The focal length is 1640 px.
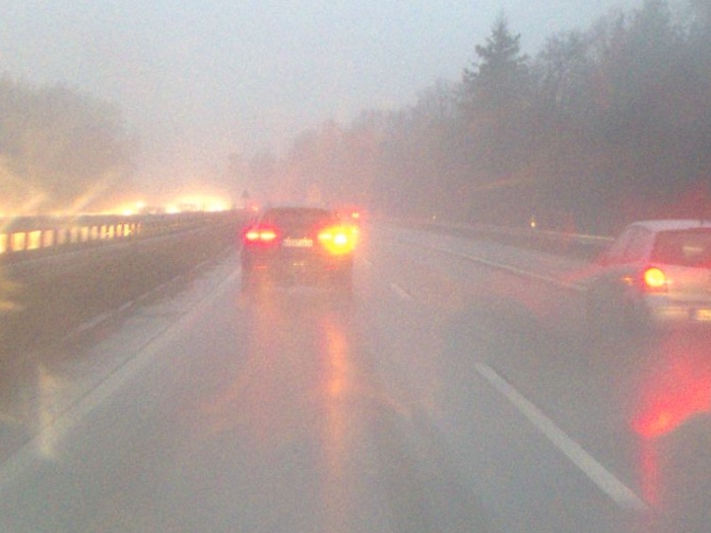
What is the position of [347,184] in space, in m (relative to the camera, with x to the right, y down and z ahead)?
(-0.12, -1.24, 25.81)

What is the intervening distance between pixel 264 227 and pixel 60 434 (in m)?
14.8

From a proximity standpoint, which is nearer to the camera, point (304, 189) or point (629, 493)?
point (629, 493)

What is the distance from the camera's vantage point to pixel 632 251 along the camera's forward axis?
16349 millimetres

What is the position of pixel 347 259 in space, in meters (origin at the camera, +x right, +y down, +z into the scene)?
(-0.11, -0.11, 25.98)

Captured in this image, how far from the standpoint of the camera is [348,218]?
85.0ft

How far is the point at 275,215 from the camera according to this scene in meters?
25.9

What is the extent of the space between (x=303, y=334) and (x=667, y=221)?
10414 millimetres

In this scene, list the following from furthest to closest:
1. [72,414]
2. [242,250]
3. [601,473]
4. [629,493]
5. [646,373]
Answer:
[242,250], [646,373], [72,414], [601,473], [629,493]

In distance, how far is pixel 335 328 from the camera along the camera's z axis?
1019 inches

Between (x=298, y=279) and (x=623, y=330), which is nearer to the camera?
(x=623, y=330)

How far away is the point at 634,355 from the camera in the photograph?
16.3 meters

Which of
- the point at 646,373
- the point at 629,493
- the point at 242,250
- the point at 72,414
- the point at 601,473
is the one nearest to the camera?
the point at 629,493

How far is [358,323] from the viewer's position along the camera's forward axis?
25.8 metres

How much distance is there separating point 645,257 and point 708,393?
1.41m

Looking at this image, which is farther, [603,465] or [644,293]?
[644,293]

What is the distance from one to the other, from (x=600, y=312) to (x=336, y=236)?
10021mm

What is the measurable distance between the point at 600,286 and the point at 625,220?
0.68 m

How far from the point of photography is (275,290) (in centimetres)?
2589

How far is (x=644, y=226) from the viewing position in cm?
1627

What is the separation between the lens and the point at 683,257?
53.4 feet

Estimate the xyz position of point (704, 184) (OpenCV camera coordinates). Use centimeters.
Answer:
(346, -78, 1623)

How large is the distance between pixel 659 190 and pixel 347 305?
1011 centimetres
